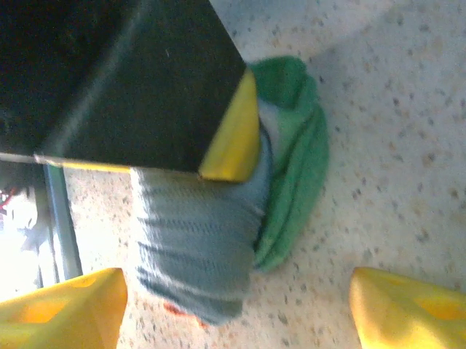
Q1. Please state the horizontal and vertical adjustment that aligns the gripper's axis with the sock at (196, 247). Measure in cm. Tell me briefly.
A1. 1.4 cm to the left and 0.7 cm up, roughly.

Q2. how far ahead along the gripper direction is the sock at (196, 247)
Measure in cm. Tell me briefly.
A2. Approximately 0.9 cm.

